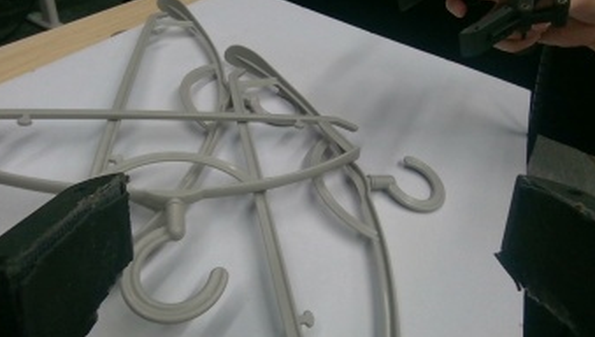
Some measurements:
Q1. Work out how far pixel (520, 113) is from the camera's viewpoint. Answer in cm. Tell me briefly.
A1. It's about 51.2 cm away.

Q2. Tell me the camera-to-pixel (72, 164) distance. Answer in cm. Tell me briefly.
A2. It's roughly 31.0 cm from the lens.

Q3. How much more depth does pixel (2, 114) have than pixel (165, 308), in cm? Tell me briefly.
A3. About 8.6 cm further away.

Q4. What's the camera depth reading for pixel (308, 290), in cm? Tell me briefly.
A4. Close to 27.2 cm.

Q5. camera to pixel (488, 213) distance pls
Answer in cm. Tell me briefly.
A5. 36.4 cm or so.

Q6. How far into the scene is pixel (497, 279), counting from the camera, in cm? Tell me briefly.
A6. I'd estimate 31.0 cm.

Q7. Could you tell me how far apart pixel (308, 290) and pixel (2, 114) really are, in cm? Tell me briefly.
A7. About 29.9 cm, straight-line.

